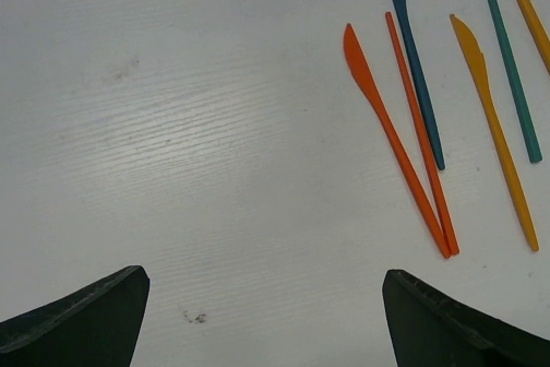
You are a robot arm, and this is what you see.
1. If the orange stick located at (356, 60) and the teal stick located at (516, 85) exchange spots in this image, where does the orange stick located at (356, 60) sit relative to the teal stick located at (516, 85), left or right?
Right.
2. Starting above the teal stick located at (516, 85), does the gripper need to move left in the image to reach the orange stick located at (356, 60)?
Yes.
